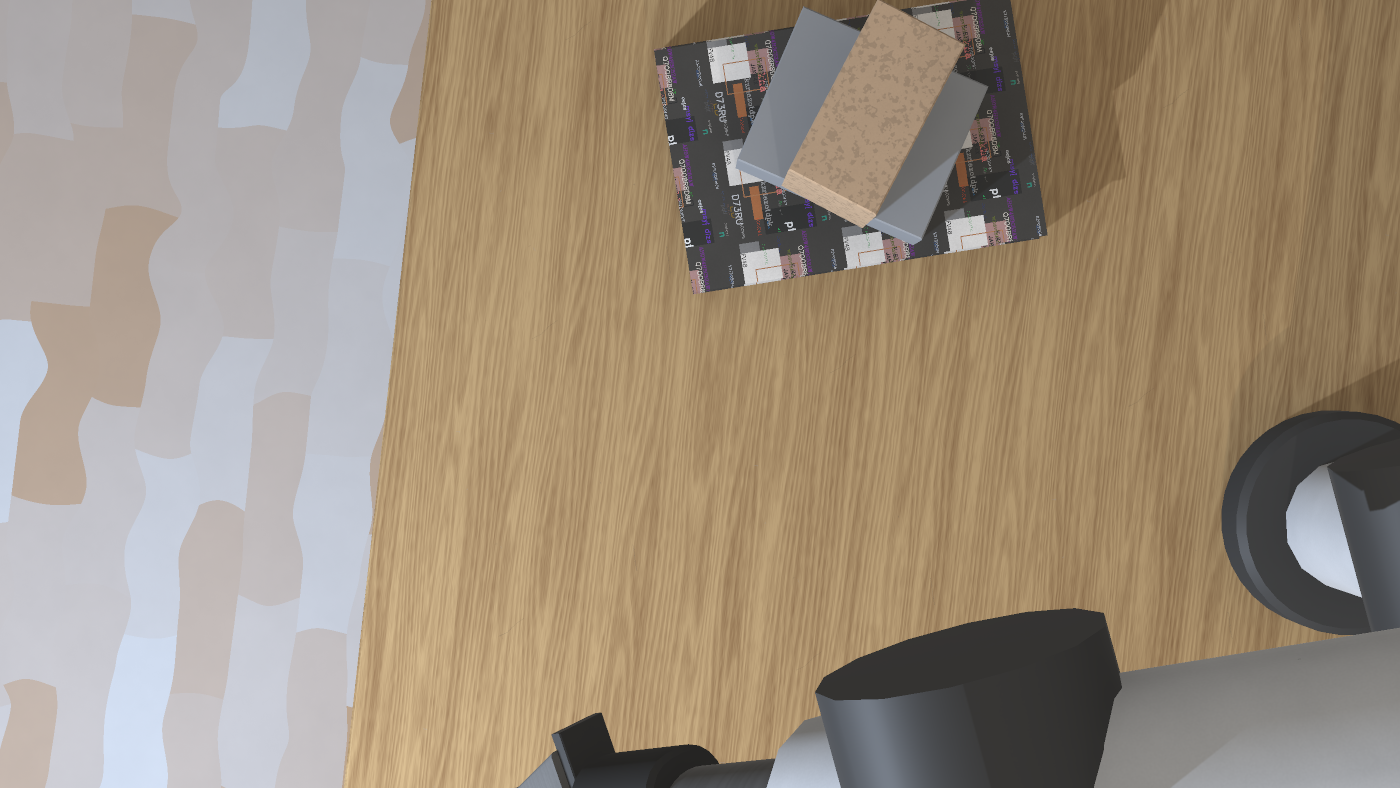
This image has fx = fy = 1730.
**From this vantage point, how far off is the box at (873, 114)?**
82.0 centimeters

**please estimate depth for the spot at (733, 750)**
95.7 centimeters

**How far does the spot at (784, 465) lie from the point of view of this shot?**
95.5 centimeters

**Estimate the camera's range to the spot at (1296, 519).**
90.4 centimeters

